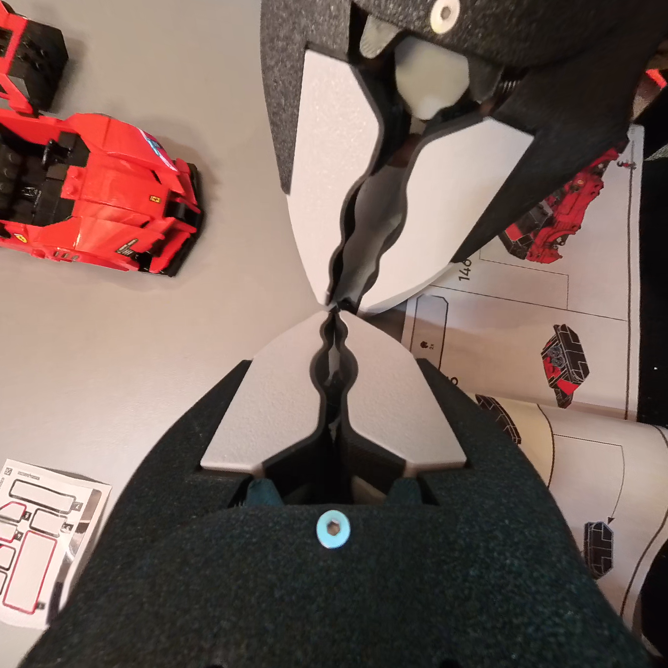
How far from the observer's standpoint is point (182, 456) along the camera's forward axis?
2.62 inches

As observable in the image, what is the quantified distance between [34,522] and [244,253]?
165 millimetres

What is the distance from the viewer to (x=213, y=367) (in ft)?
0.48

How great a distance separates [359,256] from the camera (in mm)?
155

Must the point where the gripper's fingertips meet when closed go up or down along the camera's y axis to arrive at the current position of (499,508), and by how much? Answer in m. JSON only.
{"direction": "down", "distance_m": 0.043}

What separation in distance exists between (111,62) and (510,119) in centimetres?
22.2

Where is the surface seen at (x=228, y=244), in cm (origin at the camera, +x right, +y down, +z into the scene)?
(-5.8, -4.9, 15.4)

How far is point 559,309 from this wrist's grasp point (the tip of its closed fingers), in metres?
0.12

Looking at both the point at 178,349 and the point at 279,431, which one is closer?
the point at 279,431

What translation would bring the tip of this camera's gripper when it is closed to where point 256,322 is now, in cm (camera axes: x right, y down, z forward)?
(-4.1, 0.3, 0.5)

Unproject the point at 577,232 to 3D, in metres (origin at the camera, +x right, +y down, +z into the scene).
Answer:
(0.138, -0.058, 0.159)

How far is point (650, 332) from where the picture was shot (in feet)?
0.49

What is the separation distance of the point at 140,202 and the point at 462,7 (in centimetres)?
13.8

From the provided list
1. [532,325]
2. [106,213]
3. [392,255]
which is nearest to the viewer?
[392,255]

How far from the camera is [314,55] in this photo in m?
0.08

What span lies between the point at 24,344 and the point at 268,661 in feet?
0.62

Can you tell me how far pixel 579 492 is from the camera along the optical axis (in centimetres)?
12.2

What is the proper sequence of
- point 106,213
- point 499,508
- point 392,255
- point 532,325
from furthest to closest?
point 532,325
point 106,213
point 392,255
point 499,508

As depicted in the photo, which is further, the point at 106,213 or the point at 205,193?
the point at 205,193

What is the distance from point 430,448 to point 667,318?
0.18 meters

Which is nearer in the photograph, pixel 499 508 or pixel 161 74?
pixel 499 508

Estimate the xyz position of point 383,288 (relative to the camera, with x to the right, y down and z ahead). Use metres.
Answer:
(0.021, -0.019, 0.118)

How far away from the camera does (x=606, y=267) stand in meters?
0.16

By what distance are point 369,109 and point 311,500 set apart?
0.522 ft

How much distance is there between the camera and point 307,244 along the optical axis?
11.6 cm

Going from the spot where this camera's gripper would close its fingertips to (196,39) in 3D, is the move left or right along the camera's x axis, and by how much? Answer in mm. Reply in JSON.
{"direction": "left", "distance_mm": 81}

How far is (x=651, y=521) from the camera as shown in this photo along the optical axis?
0.12 meters
